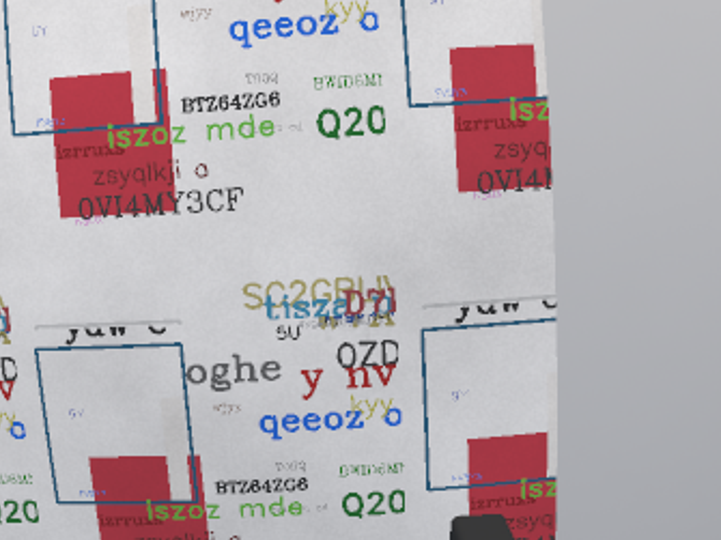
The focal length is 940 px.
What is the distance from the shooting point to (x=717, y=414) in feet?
0.681

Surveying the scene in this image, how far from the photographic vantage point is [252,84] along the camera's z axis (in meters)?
0.191

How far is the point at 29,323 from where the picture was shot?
199 millimetres

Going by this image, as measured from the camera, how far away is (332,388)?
0.203m

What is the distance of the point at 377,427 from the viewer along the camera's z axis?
0.205 metres
